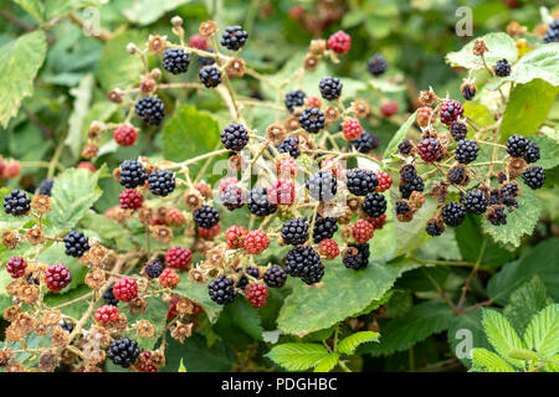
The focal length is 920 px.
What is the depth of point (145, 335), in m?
0.427
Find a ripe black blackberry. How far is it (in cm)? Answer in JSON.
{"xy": [304, 264], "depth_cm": 41.6}
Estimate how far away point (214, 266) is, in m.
0.430
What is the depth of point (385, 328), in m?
0.491
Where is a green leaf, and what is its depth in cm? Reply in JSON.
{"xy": [337, 295], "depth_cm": 45.8}
